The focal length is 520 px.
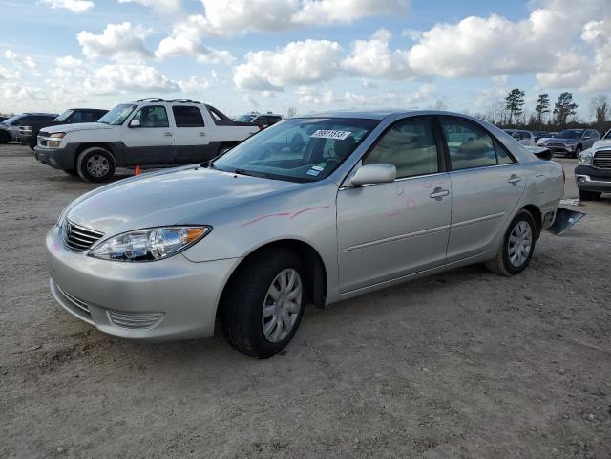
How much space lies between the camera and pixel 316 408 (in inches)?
112

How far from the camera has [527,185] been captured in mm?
5105

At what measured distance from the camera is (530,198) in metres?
5.15

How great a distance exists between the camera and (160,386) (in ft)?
9.97

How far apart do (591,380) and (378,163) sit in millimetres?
2003

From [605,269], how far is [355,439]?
168 inches

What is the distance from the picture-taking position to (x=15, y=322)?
12.5 ft

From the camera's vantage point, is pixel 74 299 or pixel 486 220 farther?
pixel 486 220

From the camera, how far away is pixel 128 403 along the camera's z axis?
9.40 ft

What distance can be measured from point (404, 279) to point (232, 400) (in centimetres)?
181

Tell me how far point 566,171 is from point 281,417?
1955 cm

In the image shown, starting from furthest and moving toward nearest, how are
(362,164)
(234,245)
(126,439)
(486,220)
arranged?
(486,220) → (362,164) → (234,245) → (126,439)

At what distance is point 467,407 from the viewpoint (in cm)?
288

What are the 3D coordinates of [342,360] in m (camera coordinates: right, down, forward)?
(0.24, 0.85, 3.41)

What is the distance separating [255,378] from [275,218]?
973 millimetres

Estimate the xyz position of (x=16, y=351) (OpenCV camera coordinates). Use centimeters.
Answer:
(-187, 79, 337)

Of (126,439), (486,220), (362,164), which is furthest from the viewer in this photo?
(486,220)

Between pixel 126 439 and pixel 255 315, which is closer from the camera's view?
pixel 126 439

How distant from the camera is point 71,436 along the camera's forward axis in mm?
2572

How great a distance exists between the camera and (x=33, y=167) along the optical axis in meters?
15.3

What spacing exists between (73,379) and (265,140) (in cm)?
248

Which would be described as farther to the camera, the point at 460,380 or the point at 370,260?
the point at 370,260

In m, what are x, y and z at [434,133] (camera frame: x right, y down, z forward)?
(1.10, -0.82, 4.45)
